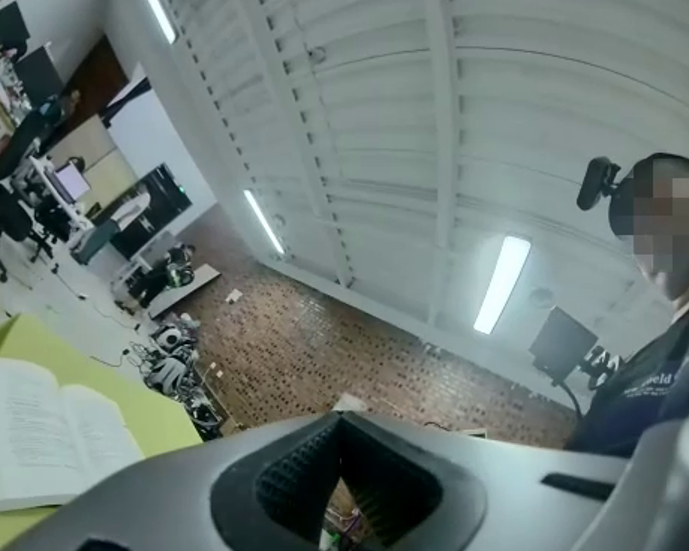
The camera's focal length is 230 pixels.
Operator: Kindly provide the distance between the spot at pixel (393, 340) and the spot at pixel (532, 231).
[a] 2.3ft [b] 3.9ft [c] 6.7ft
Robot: c
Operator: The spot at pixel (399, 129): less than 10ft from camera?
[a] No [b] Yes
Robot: b
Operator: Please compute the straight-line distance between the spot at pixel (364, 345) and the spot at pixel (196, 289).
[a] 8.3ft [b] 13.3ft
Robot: b
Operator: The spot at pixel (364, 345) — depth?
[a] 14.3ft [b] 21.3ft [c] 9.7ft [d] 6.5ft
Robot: c
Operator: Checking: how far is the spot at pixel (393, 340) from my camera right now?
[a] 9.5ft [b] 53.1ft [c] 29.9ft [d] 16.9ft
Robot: a
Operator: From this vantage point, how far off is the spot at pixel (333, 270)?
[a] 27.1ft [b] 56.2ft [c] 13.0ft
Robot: c
